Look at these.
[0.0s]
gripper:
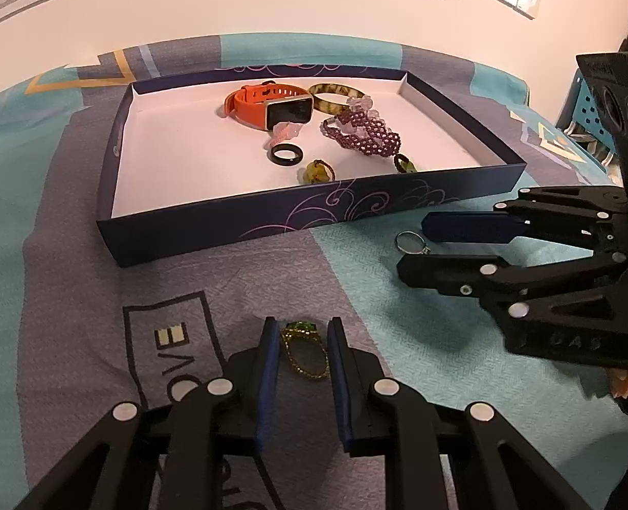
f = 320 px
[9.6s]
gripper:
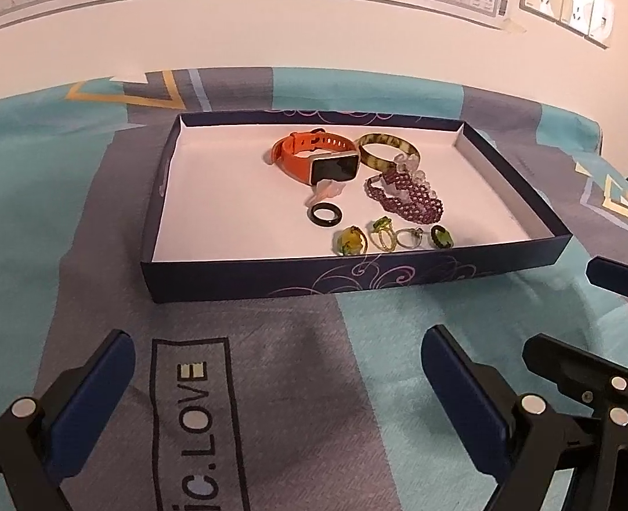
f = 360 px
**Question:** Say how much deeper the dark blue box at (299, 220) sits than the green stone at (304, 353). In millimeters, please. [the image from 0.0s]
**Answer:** about 35 mm

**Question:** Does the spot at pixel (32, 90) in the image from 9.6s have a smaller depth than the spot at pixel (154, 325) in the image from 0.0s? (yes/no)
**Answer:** no

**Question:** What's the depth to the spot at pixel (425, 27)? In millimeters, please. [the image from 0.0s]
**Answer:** about 365 mm

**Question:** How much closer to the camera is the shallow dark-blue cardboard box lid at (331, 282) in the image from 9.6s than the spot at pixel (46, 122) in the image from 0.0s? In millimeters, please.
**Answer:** 36 mm

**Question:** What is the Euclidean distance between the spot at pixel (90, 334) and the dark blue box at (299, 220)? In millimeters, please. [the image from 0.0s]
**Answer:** about 118 mm

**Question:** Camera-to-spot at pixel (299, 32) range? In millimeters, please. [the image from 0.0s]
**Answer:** about 324 mm

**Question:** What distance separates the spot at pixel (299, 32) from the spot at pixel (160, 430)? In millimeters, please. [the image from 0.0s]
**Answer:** about 417 mm

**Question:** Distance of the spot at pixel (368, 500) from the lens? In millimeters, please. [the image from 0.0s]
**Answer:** about 89 mm

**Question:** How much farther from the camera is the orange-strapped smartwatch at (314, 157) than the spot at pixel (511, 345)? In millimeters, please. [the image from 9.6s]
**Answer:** about 69 mm

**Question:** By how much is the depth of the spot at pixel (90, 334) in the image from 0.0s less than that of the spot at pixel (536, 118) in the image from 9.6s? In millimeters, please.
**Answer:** 348 mm

